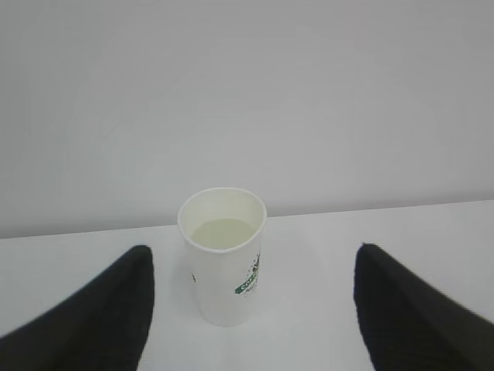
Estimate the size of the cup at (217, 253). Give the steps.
Physical span ≈ 13.2 cm
Edge pixels: (208, 321), (226, 188)
Span in the image = √((226 − 208)² + (321 − 188)²) = 134 px
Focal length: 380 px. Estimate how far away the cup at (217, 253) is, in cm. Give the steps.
Distance = focal length × physical span ÷ span in the image = 380 × 13.2 ÷ 134 = 37.4 cm
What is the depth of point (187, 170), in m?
0.490
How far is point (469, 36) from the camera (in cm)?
41.8
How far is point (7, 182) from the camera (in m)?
0.473
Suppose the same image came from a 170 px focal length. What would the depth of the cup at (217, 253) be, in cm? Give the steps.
Distance = focal length × physical span ÷ span in the image = 170 × 13.2 ÷ 134 = 16.7 cm
